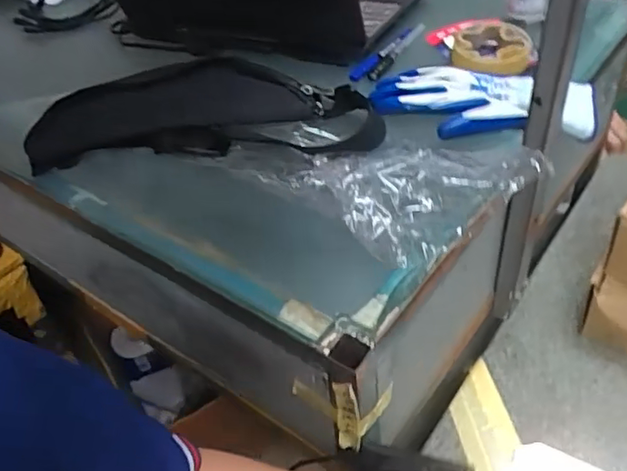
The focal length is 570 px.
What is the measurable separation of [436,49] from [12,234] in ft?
1.86

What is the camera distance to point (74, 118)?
1.835ft

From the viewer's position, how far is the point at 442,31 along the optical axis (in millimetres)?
689

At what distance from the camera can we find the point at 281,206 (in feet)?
1.66

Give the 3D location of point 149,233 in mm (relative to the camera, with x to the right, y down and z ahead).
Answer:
(-138, -2, 483)

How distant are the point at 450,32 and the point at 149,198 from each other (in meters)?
0.41

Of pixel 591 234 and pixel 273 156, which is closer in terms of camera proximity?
pixel 273 156

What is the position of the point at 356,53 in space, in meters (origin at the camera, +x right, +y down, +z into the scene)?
(0.050, -0.210, 0.664)

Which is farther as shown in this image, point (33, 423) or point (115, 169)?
point (115, 169)

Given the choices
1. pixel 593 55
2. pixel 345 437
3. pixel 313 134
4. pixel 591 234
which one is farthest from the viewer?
pixel 591 234

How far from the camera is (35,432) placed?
0.784 feet

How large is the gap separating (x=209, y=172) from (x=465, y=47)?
312 mm

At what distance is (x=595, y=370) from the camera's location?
0.62 meters

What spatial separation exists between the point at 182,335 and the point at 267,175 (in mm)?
184

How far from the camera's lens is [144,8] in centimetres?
75.1

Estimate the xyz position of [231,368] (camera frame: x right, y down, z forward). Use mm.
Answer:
(-76, 123, 530)

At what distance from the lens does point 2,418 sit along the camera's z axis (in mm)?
229

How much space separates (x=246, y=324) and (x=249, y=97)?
0.25 m

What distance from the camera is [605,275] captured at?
0.62 metres

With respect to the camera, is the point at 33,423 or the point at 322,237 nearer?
the point at 33,423

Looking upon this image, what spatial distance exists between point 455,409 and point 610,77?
1.482ft

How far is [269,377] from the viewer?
1.571 feet

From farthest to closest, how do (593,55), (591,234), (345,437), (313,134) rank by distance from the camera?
(591,234), (593,55), (313,134), (345,437)
